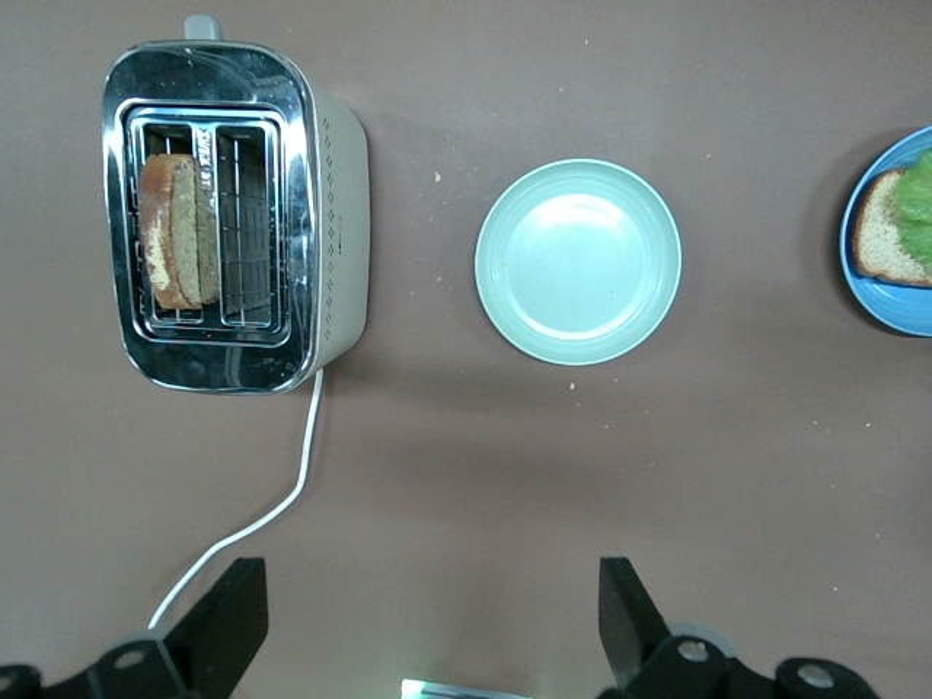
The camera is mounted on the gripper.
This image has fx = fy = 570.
In the end effector frame, what up/down move lines me up with the toaster near <335, 188>? Answer in cm. Answer in JSON. Positive means down.

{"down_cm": -16.7}

Is the mint-green plate near <577, 258> positioned to the left or right of the gripper in this frame? Answer in JSON.

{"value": "right"}

How far laterally do the gripper fingers have to travel to be aligned with the bread slice near <172, 235>? Answer in cm. Answer in JSON. Use signs: + is left.

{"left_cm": 18.1}

